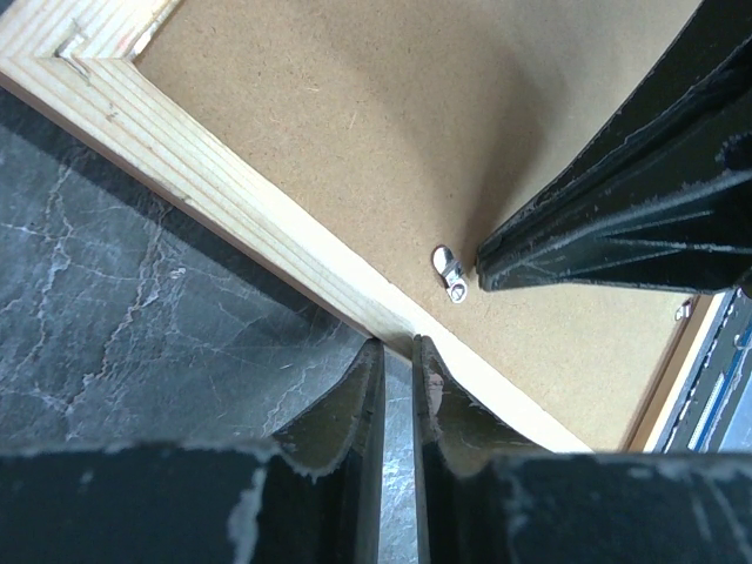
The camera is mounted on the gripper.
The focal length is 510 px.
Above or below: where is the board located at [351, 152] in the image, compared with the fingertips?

The board located at [351, 152] appears above the fingertips in the image.

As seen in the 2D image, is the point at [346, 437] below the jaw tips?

Yes.

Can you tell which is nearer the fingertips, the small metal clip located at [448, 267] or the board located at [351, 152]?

The jaws are nearer to one of the small metal clip located at [448, 267] and the board, namely the small metal clip.

